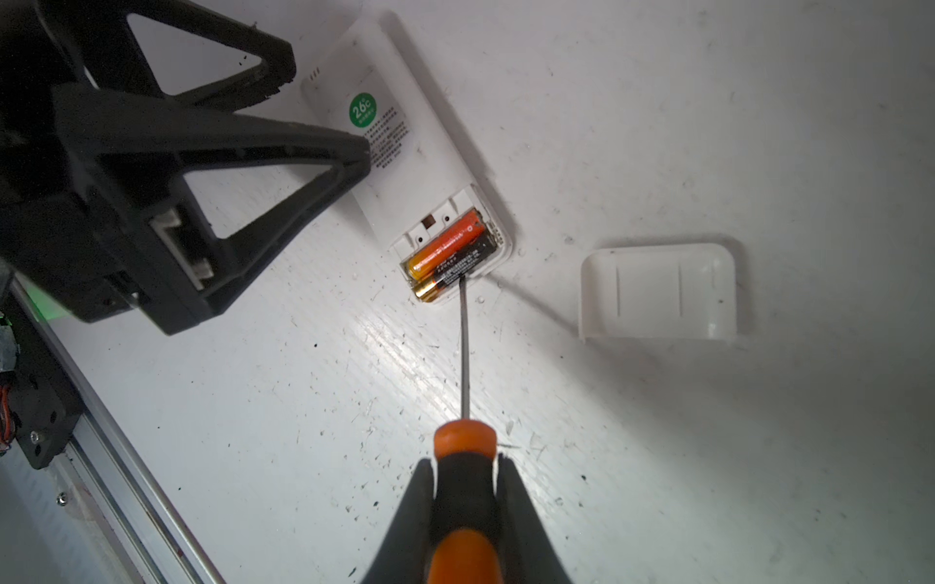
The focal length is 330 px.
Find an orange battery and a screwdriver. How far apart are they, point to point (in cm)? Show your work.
Orange battery: at (465, 229), depth ~ 14.6 cm
Screwdriver: at (465, 516), depth ~ 7.1 cm
Difference in the image plane ~ 7.0 cm
Depth difference = 14.6 - 7.1 = 7.5 cm
Straight-line distance = sqrt(difference in the image plane**2 + depth difference**2) = sqrt(7.0**2 + 7.5**2) = 10.3 cm
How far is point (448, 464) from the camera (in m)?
0.088
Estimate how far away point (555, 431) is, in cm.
15.1
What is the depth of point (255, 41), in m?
0.155
